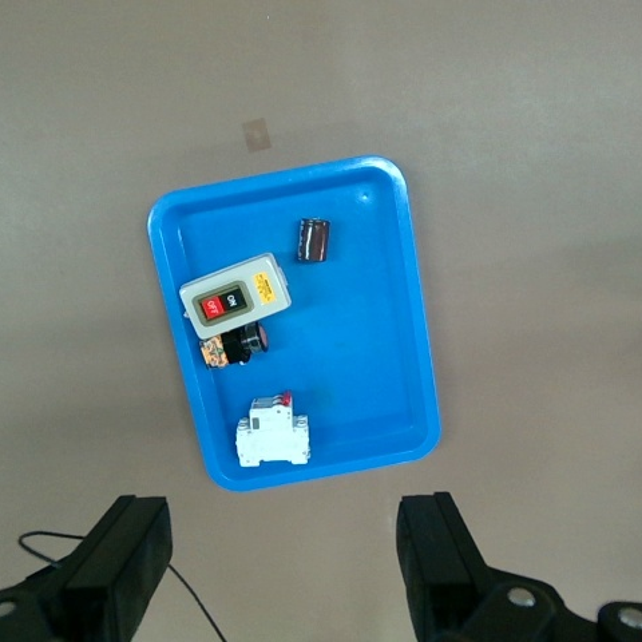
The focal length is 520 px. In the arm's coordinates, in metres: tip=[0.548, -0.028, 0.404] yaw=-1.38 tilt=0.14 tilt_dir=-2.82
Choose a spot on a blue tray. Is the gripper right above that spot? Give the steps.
Blue tray: pixel (349, 353)
Spot straight below the gripper: (300, 299)
Gap right in the image ≈ 0.053 m
Gap up in the image ≈ -0.062 m
Image right, in the arm's axes = (cos(yaw), sin(yaw)) = (cos(-1.38), sin(-1.38)) = (0.190, -0.982)
Image up, in the arm's axes = (-sin(yaw), cos(yaw)) = (0.982, 0.190)
Move = gap right × image right + gap up × image up = 0.053 × (0.190, -0.982) + (-0.062) × (0.982, 0.190) = (-0.051, -0.064) m
New position = tip + move = (0.548, -0.028) + (-0.051, -0.064) = (0.497, -0.092) m
Distance to move = √((-0.051)² + (-0.064)²) = 0.082 m
Lined up (within 0.02 m)? 0.082 ≥ 0.02, so no
